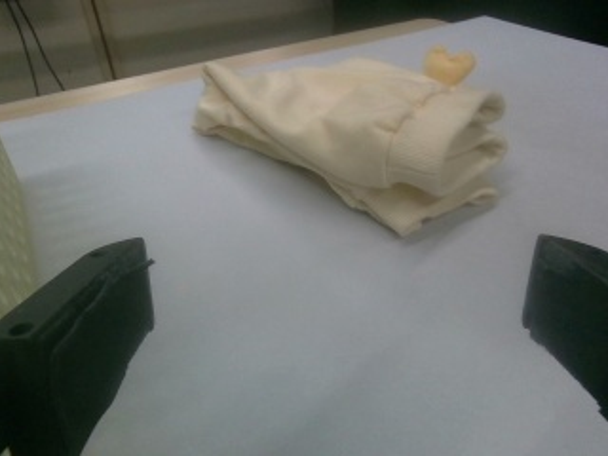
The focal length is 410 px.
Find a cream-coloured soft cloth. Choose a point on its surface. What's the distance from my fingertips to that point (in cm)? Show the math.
Where the fingertips would meet: pixel (331, 255), depth ≈ 11.4 cm
Cream-coloured soft cloth: pixel (356, 118), depth ≈ 22.1 cm
Forward = object depth - fingertip depth = 22.1 - 11.4 = 10.7 cm
Right of the fingertips ≈ 2.2 cm
Down from the fingertips ≈ -6.6 cm
Distance = √(forward² + right² + down²) = √(10.7² + 2.2² + (-6.6)²) = 12.8 cm
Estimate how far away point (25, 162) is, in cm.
29.3
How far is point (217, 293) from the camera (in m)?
0.200
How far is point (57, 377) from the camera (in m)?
0.061
